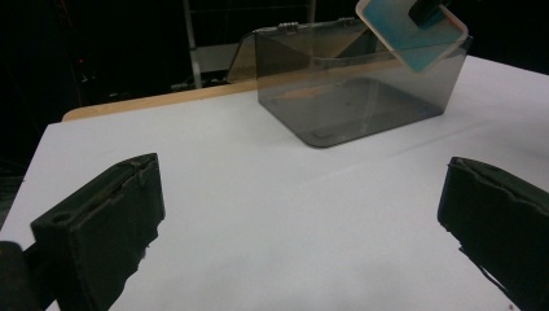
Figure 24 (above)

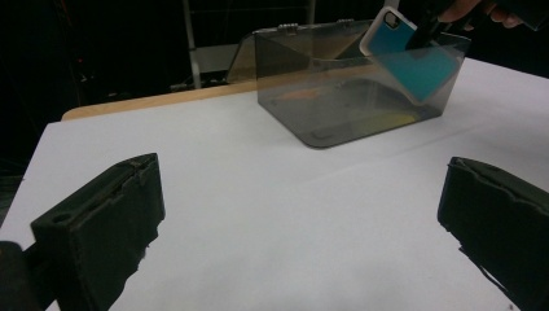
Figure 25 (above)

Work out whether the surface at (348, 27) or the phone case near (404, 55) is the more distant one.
surface at (348, 27)

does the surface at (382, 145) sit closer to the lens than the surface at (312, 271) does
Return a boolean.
false

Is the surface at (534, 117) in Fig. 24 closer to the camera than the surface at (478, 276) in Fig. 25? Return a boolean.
false

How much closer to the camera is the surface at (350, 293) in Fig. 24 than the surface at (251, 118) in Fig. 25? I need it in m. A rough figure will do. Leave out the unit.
0.20

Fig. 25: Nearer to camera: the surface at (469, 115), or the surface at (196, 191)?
surface at (196, 191)

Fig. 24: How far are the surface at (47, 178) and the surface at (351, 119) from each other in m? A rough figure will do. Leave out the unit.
0.32

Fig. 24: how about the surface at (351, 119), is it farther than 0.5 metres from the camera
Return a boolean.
false

